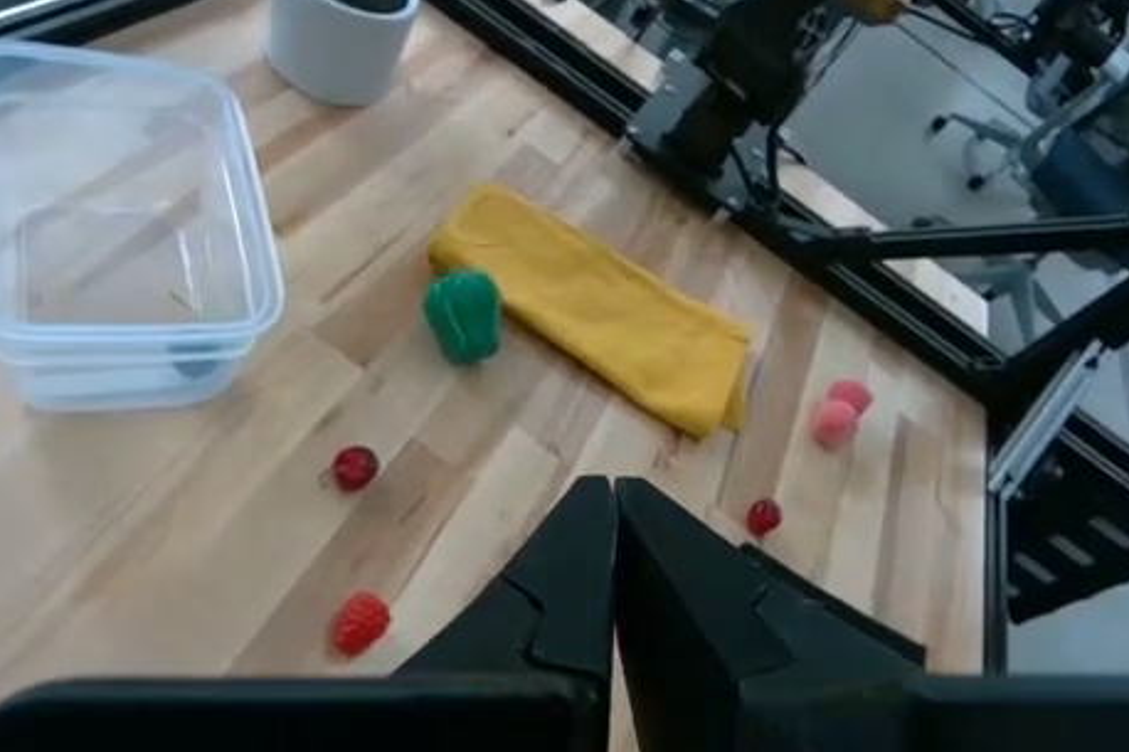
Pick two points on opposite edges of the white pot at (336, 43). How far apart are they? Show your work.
Real span ≈ 8.9 cm
Edge pixels: (273, 23), (405, 39)
Span in the image = √((405 - 273)² + (39 - 23)²) = 133 px
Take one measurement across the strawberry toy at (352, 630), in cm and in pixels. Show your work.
Real span ≈ 2.8 cm
Edge pixels: (336, 647), (381, 601)
Span in the image = √((381 - 336)² + (647 - 601)²) = 64 px
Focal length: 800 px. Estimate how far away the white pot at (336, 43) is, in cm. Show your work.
Distance = focal length · real span / span in the image = 800 · 8.9 / 133 = 53.5 cm
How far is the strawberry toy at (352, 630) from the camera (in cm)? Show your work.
Distance = focal length · real span / span in the image = 800 · 2.8 / 64 = 35.0 cm
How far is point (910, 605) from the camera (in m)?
0.545
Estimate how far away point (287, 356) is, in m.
0.442
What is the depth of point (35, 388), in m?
0.351
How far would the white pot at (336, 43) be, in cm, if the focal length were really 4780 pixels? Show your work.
Distance = focal length · real span / span in the image = 4780 · 8.9 / 133 = 319.9 cm
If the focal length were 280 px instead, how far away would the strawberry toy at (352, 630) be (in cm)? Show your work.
Distance = focal length · real span / span in the image = 280 · 2.8 / 64 = 12.2 cm
